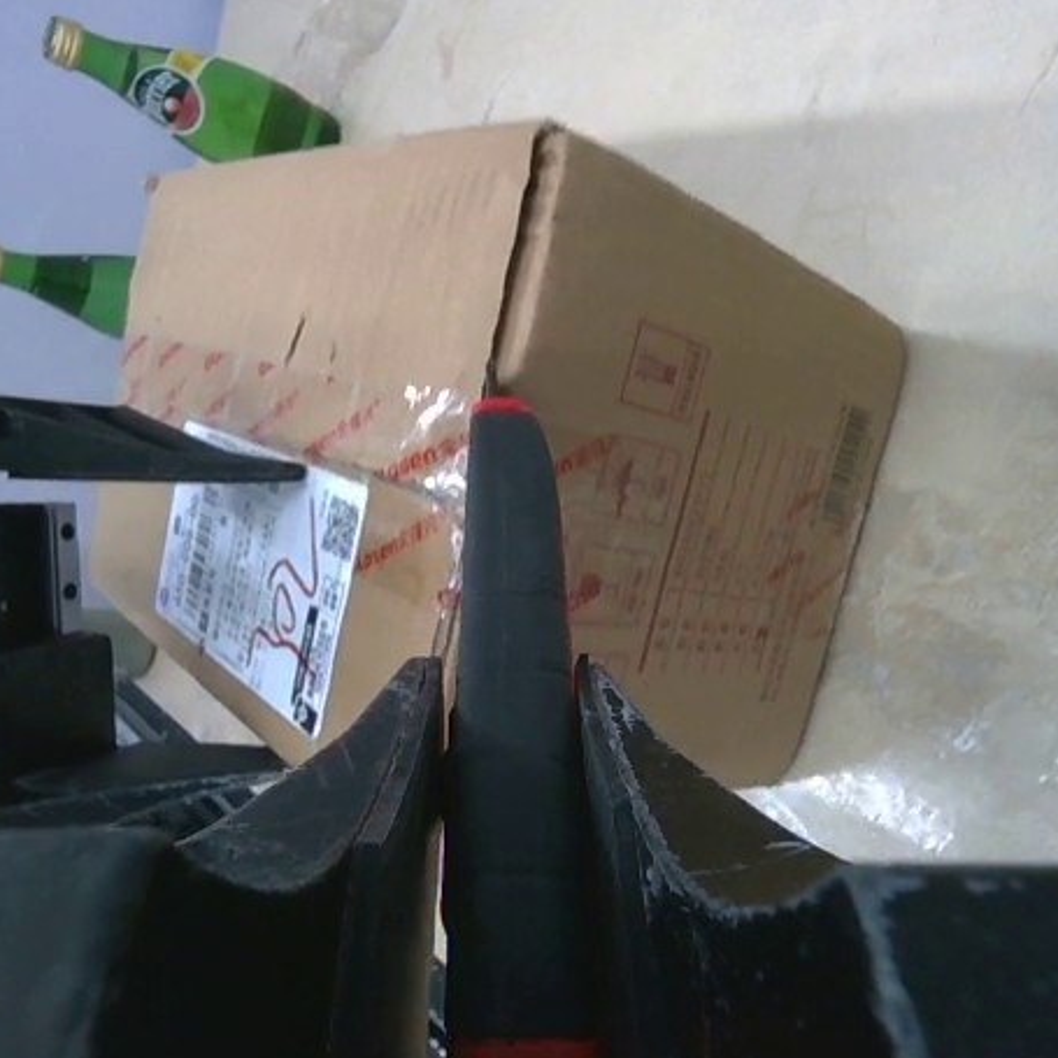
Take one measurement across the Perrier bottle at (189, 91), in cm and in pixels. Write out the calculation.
Actual span ≈ 5.1 cm
Edges: (172, 132), (204, 57)
Span in pixels = √((204 - 172)² + (132 - 57)²) = 82 px
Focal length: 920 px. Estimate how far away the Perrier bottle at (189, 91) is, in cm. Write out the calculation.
Depth = focal length · actual span / span in pixels = 920 · 5.1 / 82 = 57.2 cm
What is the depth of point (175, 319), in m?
0.35
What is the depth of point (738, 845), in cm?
7.7
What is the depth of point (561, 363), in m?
0.22
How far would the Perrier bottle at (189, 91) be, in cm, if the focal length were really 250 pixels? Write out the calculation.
Depth = focal length · actual span / span in pixels = 250 · 5.1 / 82 = 15.5 cm
